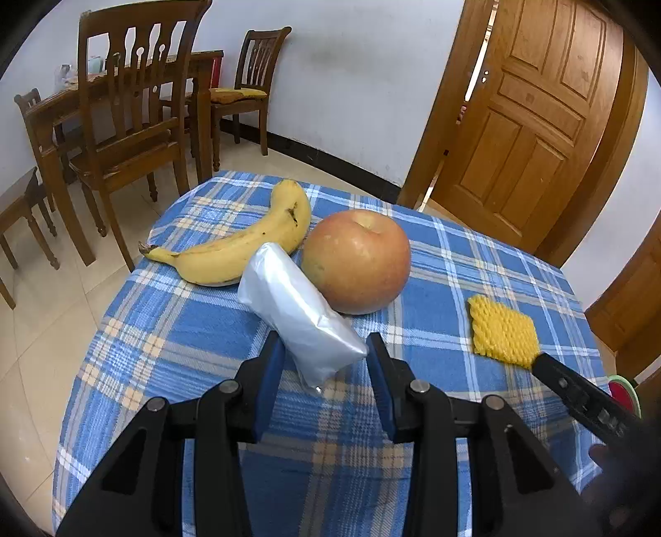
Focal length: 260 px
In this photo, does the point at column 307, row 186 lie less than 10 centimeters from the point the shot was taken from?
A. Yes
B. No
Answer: B
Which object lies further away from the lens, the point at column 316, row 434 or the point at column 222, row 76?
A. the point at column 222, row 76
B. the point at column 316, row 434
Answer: A
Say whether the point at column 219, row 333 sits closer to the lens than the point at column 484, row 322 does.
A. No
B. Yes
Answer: B
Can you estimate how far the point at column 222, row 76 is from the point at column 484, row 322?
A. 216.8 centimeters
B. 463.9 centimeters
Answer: A
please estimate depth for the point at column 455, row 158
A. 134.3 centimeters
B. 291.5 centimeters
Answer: A
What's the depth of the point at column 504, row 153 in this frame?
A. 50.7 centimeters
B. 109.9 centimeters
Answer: B
